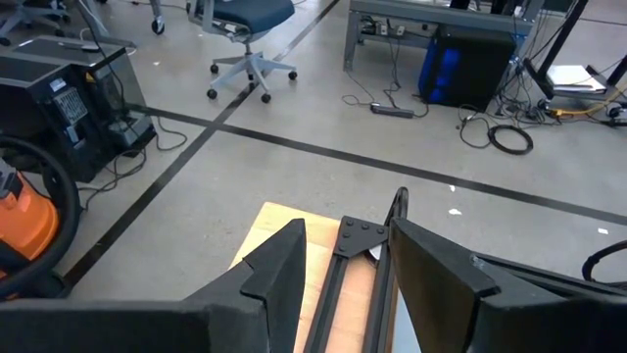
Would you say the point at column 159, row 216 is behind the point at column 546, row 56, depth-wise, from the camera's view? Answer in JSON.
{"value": false}

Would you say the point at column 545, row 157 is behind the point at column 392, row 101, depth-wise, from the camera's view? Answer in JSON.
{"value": false}

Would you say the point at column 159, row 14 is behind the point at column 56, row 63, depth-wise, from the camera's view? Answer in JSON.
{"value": true}

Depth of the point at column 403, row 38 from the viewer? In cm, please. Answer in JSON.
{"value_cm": 243}

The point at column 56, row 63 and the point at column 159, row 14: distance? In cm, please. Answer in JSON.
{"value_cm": 185}

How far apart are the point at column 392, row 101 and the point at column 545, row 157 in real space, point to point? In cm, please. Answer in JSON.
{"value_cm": 100}

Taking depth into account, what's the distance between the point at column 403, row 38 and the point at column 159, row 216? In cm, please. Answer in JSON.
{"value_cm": 211}

